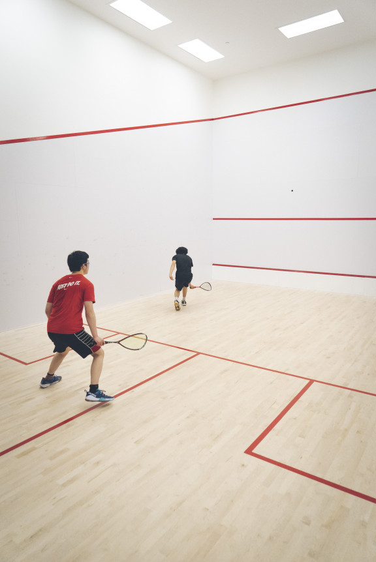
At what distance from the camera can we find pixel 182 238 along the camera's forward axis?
602 cm

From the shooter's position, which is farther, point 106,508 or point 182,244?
point 182,244

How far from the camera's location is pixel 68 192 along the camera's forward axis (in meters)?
4.24

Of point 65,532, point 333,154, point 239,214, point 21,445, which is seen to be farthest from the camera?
point 239,214

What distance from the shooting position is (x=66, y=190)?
4.22m

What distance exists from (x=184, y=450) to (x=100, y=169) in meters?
3.66

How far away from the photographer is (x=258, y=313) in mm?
4418

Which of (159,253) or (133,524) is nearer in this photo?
(133,524)

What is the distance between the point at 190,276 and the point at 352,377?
7.77 ft

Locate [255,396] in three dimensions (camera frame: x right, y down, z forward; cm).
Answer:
(42, 71, 235)

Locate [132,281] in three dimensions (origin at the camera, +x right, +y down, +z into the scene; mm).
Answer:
(-751, 13, 5137)

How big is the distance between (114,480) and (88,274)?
10.3 ft

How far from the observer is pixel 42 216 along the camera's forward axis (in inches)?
158

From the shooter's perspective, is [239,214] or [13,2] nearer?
[13,2]

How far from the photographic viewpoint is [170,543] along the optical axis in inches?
50.2

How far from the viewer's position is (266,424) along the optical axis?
2021 millimetres

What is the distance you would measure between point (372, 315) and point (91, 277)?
3.29 metres

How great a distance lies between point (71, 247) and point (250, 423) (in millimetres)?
3026

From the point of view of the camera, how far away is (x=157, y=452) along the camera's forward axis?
1789mm

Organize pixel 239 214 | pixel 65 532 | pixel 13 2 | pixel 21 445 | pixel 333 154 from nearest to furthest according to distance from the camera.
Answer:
pixel 65 532 → pixel 21 445 → pixel 13 2 → pixel 333 154 → pixel 239 214

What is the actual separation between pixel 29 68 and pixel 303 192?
157 inches

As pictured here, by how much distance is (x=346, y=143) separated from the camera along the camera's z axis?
5.37m

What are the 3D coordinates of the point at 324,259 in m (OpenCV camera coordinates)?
(2.05, -0.33, 5.74)
